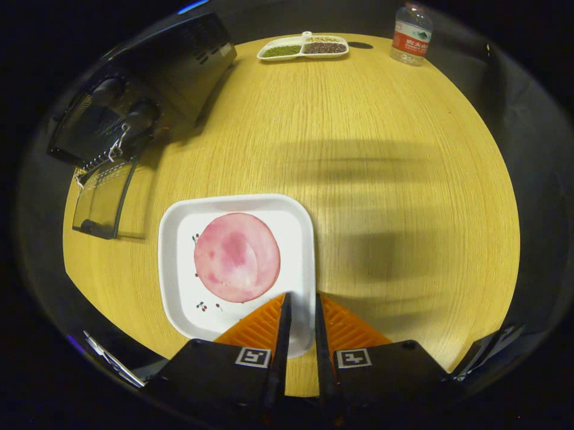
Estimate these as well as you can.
> Depth reading at the point at (459, 206)?
Options: 5 in | 3 in | 8 in
5 in
> Is the point at (268, 197) less than 3.4 in out from the lens?
Options: Yes | No
No
> Pick the nearer of the point at (344, 161) and the point at (259, 103).
Options: the point at (344, 161) | the point at (259, 103)
the point at (344, 161)
> does the camera sit more than 10 in from the point at (198, 325)
Options: No | Yes
No
> Let me know the depth of the point at (405, 263).
Options: 5 in | 9 in
5 in
